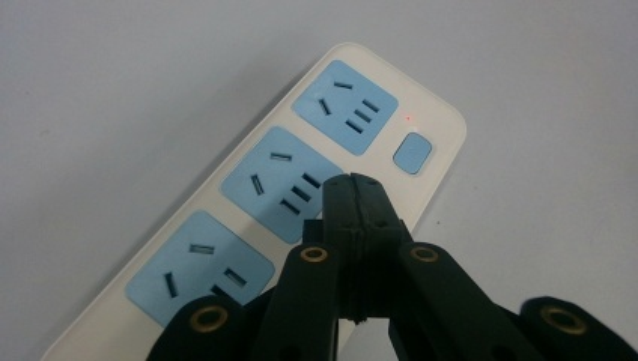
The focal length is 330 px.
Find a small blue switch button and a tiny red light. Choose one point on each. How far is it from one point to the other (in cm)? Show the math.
Small blue switch button: at (413, 152), depth: about 13.3 cm
Tiny red light: at (408, 118), depth: about 13.8 cm
Offset across the image: about 1.5 cm
Depth offset = 13.8 - 13.3 = 0.5 cm
Total distance = sqrt(offset across the image^2 + depth offset^2) = sqrt(1.5^2 + 0.5^2) = 1.6 cm
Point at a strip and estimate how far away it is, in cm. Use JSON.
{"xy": [249, 203], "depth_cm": 11.4}
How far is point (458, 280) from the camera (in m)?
0.064
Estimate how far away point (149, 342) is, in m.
0.096
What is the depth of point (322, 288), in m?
0.062
